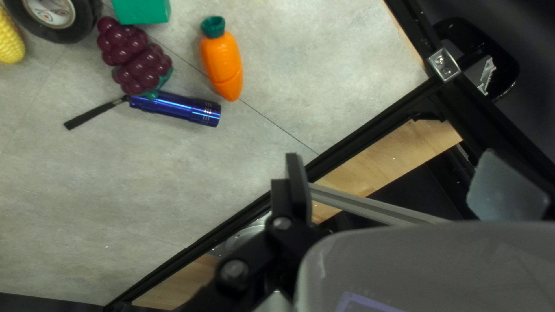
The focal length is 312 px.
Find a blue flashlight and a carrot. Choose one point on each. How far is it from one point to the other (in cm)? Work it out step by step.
Blue flashlight: pixel (176, 108), depth: about 31.1 cm
Carrot: pixel (223, 61), depth: about 27.0 cm
Gap in the image plane: about 6.4 cm
Depth gap = 31.1 - 27.0 = 4.1 cm
Distance = sqrt(gap in the image plane^2 + depth gap^2) = sqrt(6.4^2 + 4.1^2) = 7.6 cm
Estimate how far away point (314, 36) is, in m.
0.298
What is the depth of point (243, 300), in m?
0.094
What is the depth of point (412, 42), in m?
0.322
